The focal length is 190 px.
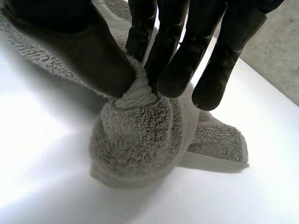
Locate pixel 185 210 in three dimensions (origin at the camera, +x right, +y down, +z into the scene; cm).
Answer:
(3.2, 8.7, 16.8)

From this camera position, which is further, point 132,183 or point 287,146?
point 287,146

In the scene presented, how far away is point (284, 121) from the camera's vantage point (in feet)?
1.367

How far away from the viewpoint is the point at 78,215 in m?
0.132

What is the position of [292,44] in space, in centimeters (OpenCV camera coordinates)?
(39.4, -18.7, 52.1)

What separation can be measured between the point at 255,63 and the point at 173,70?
591 mm

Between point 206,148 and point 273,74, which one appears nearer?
point 206,148

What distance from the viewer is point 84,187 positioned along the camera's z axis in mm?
144

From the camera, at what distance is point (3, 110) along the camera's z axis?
161 millimetres

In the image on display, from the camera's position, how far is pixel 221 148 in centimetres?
23.3

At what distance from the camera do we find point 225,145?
0.773 ft

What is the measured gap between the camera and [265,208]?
21.2cm

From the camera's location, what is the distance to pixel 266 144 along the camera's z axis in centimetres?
30.8

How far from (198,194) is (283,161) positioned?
0.189 m

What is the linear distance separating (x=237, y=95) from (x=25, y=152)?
1.294 ft

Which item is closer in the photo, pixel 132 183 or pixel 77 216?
pixel 77 216

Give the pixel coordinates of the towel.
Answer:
(134, 135)

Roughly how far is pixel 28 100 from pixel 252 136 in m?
0.318
